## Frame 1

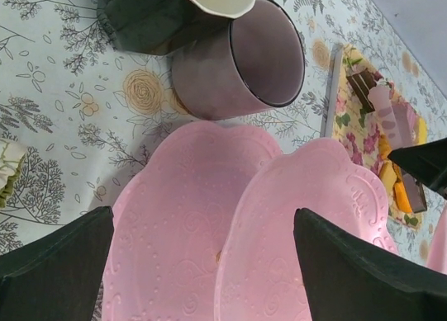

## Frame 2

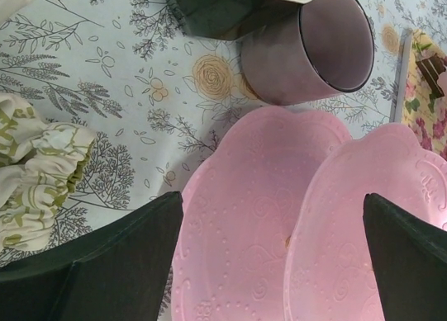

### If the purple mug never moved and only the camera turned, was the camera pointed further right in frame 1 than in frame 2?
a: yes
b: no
a

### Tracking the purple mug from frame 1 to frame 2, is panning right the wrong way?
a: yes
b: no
b

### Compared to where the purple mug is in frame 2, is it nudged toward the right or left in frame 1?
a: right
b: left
b

